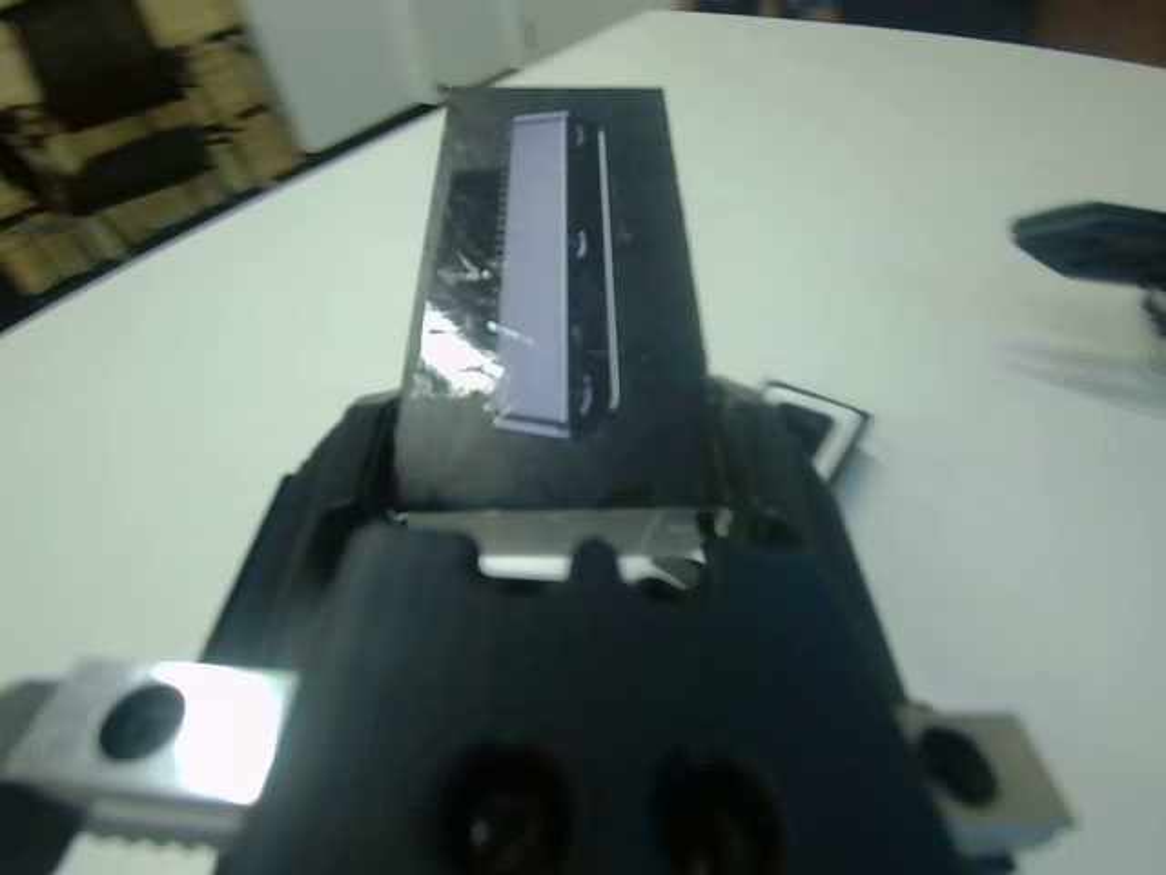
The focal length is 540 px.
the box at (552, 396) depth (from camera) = 9.2cm
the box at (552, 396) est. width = 5.2cm
